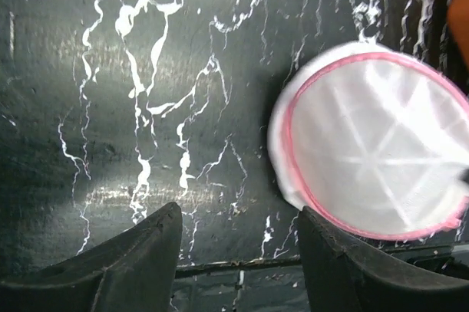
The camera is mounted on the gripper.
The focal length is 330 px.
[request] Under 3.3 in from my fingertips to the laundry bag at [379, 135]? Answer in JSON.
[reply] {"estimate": false}
